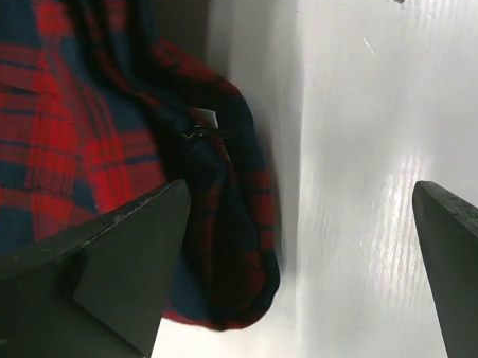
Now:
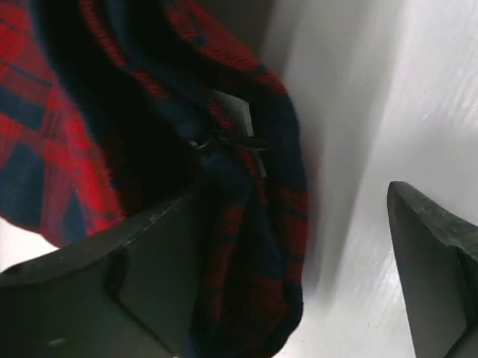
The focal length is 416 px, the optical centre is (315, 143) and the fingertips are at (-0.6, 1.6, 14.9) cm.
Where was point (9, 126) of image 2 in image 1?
out of view
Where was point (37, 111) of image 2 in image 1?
[20, 171]
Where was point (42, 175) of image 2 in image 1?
[32, 226]
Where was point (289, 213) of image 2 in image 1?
[256, 191]
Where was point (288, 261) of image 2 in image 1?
[260, 230]
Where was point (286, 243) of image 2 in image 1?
[256, 216]
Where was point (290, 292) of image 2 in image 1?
[262, 258]
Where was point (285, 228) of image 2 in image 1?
[254, 204]
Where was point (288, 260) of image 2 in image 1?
[260, 229]
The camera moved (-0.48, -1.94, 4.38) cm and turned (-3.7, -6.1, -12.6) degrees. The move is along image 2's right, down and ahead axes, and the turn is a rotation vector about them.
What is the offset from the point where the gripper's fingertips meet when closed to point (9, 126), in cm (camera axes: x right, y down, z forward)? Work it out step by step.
Match in image 1: out of view, so can't triangulate
Estimated depth ≈ 22.6 cm
Right of the camera ≈ -16.9 cm
Down from the camera ≈ -0.9 cm
From the fingertips = (right, down, depth) - fingertips = (-16.9, -0.9, 22.6) - (-0.6, 1.6, 14.9) = (-16.3, -2.5, 7.7) cm
Is that point where the fingertips would close? no
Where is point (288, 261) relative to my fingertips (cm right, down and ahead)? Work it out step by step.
Match in image 1: (260, 230)
Lens distortion: small
Without the rotation = (260, 230) rotated by (3.7, 6.1, 12.6) degrees = (290, 193)
Disparity in y = 193 - 261 = -68 px
Pixels from centre = 193 - 143 = 50 px
Depth = (focal length * move down - pixels from centre * move ahead) / disparity = (416 * (-1.94) - 50 * 4.38) / (-68) = (-807.04 - 219) / (-68) = -1026.04 / (-68) = 15.1 cm
Right of the camera = (x - centre x) * depth / focal length = (288 - 315) * 15.1 / 416 = -1.0 cm
Down from the camera = (y - centre y) * depth / focal length = (261 - 143) * 15.1 / 416 = 4.3 cm
From the fingertips = (right, down, depth) - fingertips = (-1.0, 4.3, 15.1) - (-0.6, 1.6, 14.9) = (-0.4, 2.7, 0.2) cm
Is that point where the fingertips would close? maybe
